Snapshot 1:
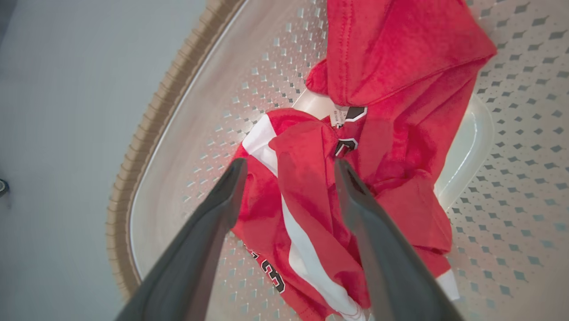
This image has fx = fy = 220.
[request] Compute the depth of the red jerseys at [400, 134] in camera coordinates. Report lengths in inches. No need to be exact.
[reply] 7 inches from the camera.
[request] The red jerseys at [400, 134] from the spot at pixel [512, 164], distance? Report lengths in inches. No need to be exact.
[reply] Just about 4 inches.
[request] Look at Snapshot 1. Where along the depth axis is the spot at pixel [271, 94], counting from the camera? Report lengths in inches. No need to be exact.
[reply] Somewhere near 7 inches.
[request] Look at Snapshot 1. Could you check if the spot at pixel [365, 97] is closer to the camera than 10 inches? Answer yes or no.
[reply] Yes
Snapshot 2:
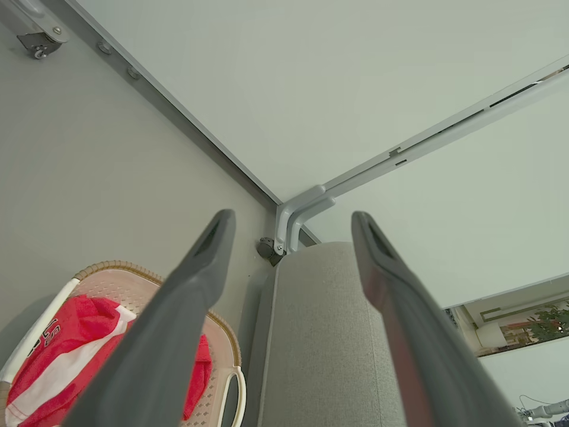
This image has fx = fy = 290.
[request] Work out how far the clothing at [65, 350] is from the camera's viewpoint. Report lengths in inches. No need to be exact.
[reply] Around 14 inches.
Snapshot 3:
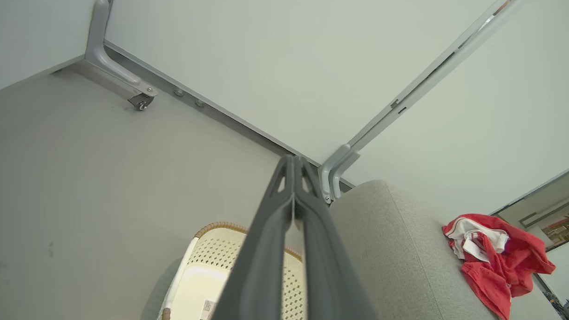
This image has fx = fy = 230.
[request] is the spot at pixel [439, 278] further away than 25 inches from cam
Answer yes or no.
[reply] No
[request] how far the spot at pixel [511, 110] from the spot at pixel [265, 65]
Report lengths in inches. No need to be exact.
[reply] 38 inches
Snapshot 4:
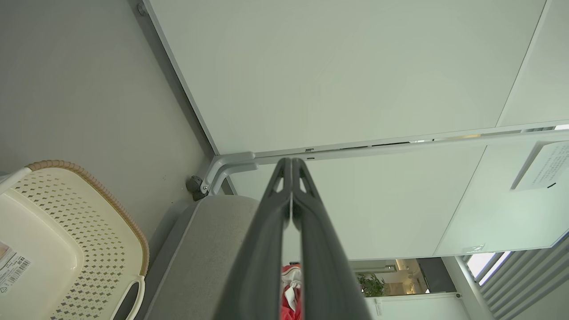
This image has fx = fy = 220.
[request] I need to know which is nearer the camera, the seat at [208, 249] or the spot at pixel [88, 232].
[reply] The spot at pixel [88, 232] is closer.
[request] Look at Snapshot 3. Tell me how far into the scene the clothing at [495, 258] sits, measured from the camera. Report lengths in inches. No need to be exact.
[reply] The clothing at [495, 258] sits about 19 inches away.
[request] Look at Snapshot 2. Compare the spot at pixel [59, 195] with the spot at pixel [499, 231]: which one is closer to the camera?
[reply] The spot at pixel [59, 195].
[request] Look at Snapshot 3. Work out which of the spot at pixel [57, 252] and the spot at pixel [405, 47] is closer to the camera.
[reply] I'd say the spot at pixel [57, 252].
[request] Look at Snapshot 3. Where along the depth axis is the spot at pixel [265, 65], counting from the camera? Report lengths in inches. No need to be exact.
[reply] Estimated at 30 inches.
